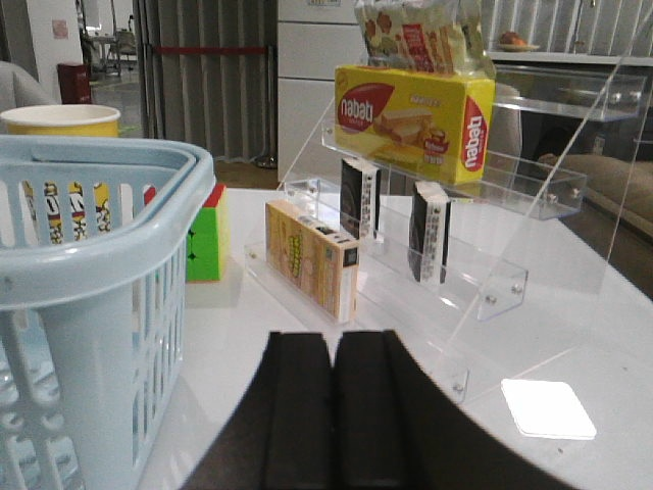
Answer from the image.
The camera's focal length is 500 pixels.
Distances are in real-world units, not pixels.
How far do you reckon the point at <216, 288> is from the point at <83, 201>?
A straight line from the point at <216, 288> to the point at <83, 201> would be 20.5 cm long.
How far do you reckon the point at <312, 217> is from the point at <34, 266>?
A straight line from the point at <312, 217> to the point at <34, 266> would be 35.4 cm long.
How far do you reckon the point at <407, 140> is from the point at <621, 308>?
A straight line from the point at <407, 140> to the point at <621, 308> would be 30.8 cm long.
